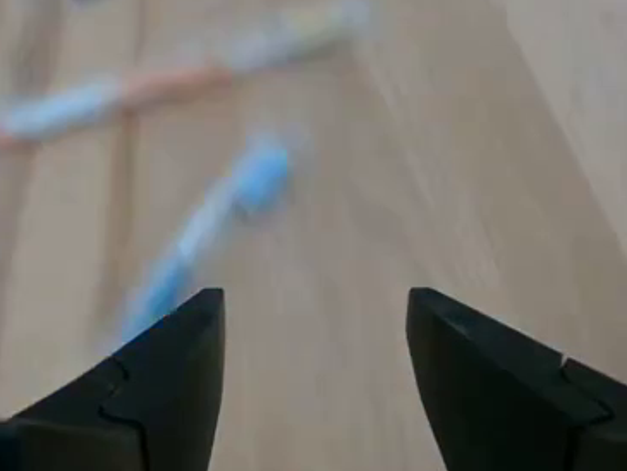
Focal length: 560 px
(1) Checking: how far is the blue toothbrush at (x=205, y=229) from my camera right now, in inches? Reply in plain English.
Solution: About 8.4 inches.
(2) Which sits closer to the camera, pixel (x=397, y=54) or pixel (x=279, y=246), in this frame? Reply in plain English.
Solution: Pixel (x=279, y=246) is closest.
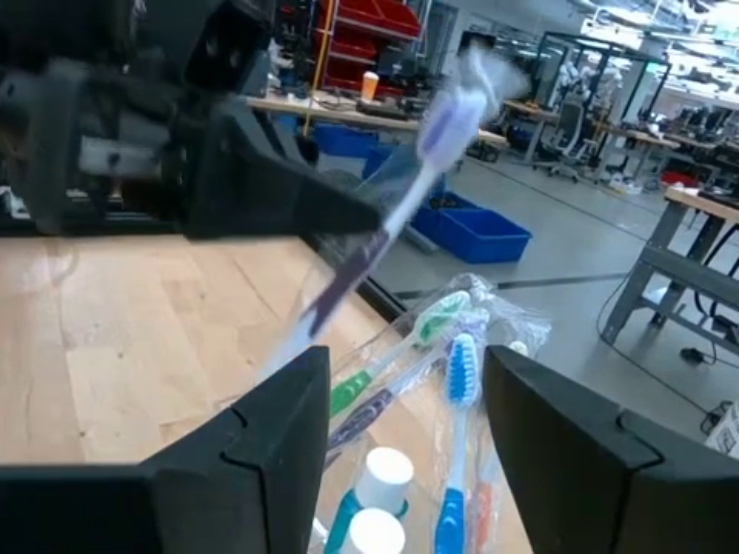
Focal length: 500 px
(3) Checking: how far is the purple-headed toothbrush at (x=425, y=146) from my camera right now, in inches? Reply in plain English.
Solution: About 7.5 inches.
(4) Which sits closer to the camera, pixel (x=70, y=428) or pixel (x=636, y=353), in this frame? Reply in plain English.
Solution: Pixel (x=70, y=428) is closest.
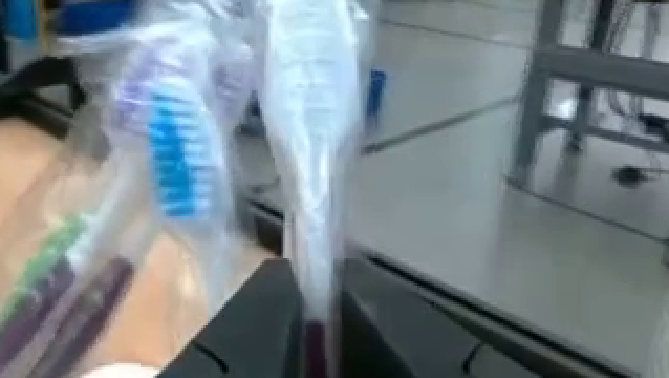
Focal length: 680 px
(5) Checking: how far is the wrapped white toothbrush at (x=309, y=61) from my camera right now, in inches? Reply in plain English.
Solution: About 4.5 inches.
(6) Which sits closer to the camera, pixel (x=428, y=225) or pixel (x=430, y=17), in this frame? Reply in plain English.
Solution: Pixel (x=428, y=225) is closest.
